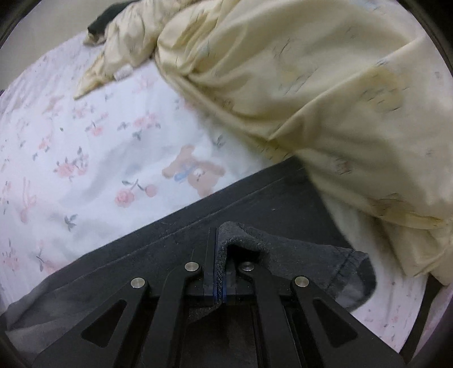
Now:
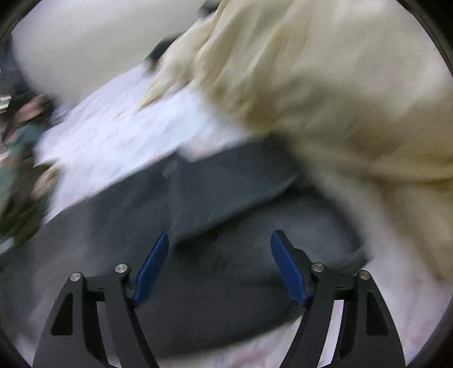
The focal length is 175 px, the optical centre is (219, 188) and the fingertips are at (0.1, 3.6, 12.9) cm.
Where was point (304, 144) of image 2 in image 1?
[314, 175]
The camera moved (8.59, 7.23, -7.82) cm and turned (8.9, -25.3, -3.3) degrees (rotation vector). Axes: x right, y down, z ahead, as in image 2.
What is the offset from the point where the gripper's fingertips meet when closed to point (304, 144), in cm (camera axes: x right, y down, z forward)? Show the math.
Same point in image 1: (314, 175)
Lens distortion: too large to triangulate
Depth ~ 18.0 cm
Right of the camera ~ 9.8 cm
Down from the camera ~ -5.1 cm
From the fingertips = (right, down, depth) - fingertips = (9.8, -5.1, 18.0) - (0.1, 3.6, 12.9) = (9.7, -8.7, 5.1) cm
Between the fingers? no
